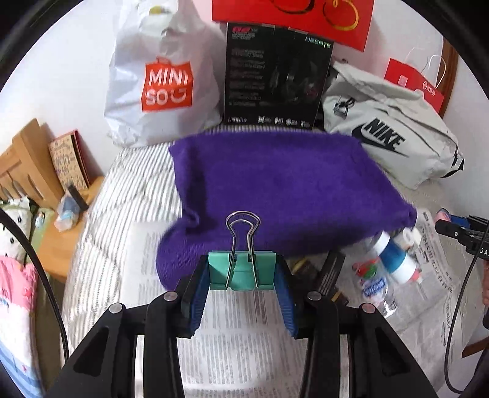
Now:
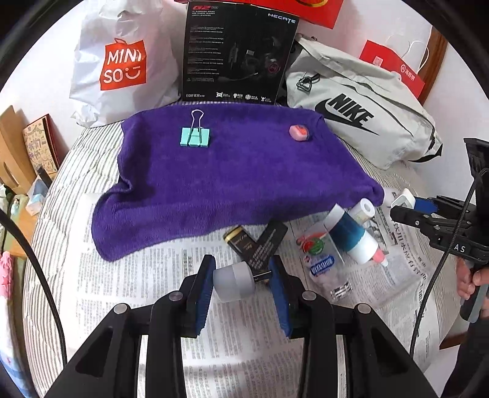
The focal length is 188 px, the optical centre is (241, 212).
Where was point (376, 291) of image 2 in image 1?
[412, 307]
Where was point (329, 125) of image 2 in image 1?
[365, 149]
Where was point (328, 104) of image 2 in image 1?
[363, 129]
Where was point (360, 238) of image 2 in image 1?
[402, 260]
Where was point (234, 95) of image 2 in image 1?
[275, 119]
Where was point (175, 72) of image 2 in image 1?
[217, 95]
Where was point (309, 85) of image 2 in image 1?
[345, 109]
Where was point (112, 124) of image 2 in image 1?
[153, 146]
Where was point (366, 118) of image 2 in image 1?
[398, 142]
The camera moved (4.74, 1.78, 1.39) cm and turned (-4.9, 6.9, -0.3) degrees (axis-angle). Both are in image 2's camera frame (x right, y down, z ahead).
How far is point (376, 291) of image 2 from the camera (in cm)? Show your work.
In image 1: (412, 307)
Lens distortion: too large to triangulate
Depth ≈ 17.4 cm
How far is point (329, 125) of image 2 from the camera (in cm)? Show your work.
In image 1: (365, 149)
Lens distortion: too large to triangulate
Depth ≈ 34.0 cm
